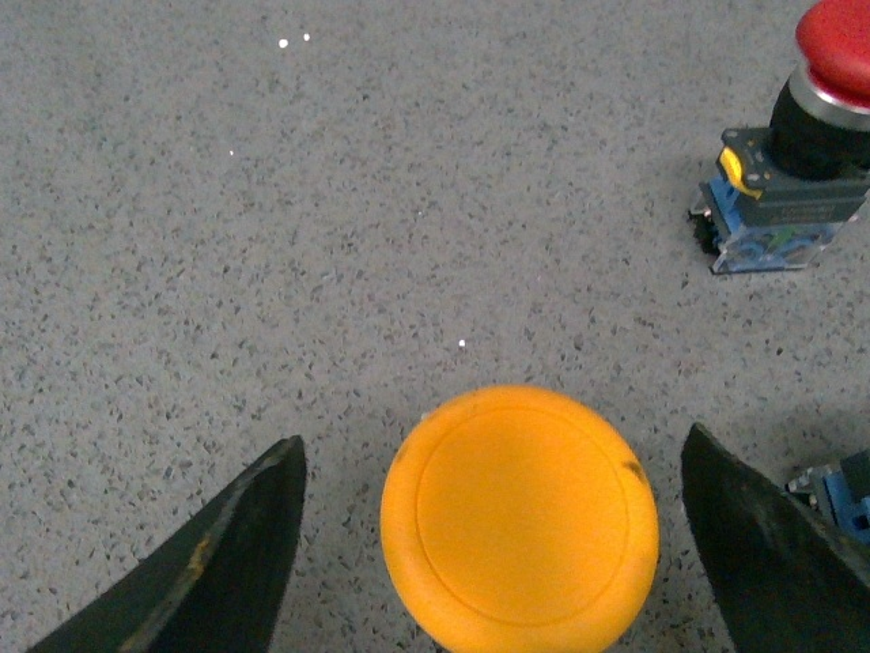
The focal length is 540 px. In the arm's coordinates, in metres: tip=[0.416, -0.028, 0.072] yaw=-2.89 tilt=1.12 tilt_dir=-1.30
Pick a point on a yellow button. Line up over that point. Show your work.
Yellow button: at (519, 514)
Where the gripper would land: (482, 448)
Error right in the image ≈ 0.004 m
Error up in the image ≈ -0.018 m
Image right, in the arm's axes = (cos(yaw), sin(yaw)) = (cos(-2.89), sin(-2.89)) = (-0.969, -0.249)
Image up, in the arm's axes = (-sin(yaw), cos(yaw)) = (0.249, -0.969)
Move = error right * image right + error up * image up = 0.004 * (-0.969, -0.249) + (-0.018) * (0.249, -0.969) = (-0.008, 0.016) m
Target = tip + move = (0.416, -0.028) + (-0.008, 0.016) = (0.408, -0.012) m
Distance to move = sqrt((-0.008)^2 + 0.016^2) = 0.018 m
Lined up already (within 0.02 m)? 0.018 < 0.02, so yes
